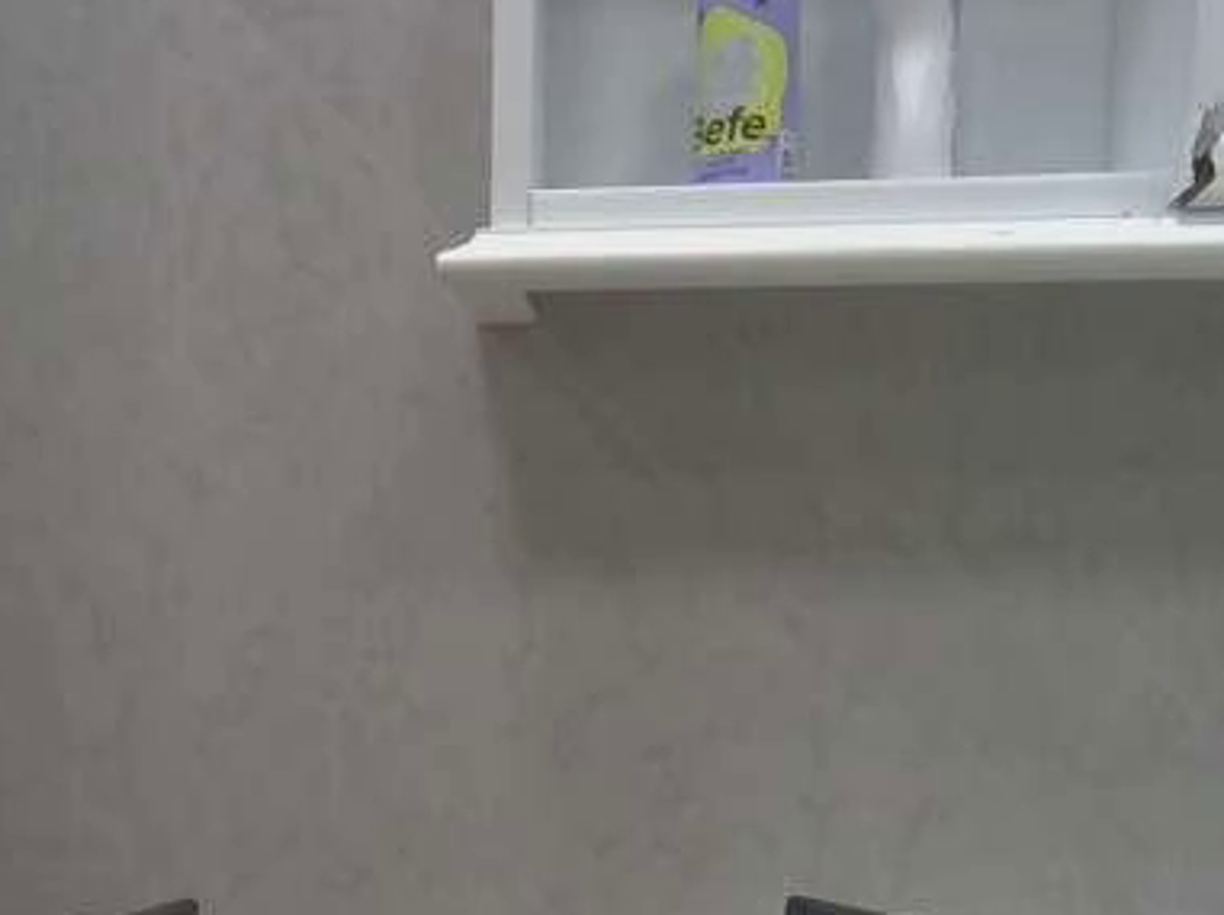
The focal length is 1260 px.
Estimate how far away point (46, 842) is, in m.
0.72
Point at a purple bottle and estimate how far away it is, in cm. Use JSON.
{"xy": [750, 24], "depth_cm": 53.8}
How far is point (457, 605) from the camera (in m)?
0.66
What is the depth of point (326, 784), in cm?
68.3
